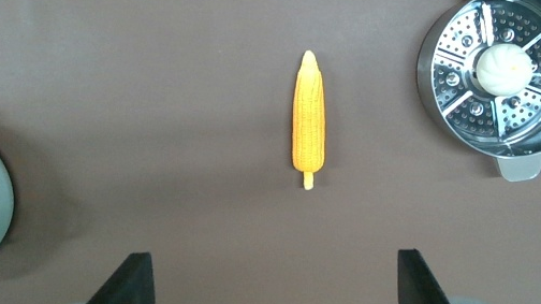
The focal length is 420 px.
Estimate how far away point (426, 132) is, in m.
0.656
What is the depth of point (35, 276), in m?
0.696
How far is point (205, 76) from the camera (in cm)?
65.4
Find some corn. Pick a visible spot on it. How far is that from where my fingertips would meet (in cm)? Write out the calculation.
Where the fingertips would meet: pixel (276, 257), depth ≈ 16.4 cm
Corn: pixel (307, 106), depth ≈ 61.4 cm
Ahead = object depth − fingertip depth = 61.4 − 16.4 = 45.0 cm
Right of the fingertips ≈ 1.6 cm
Down from the fingertips ≈ -5.8 cm
Distance = √(ahead² + right² + down²) = √(45.0² + 1.6² + (-5.8)²) = 45.4 cm
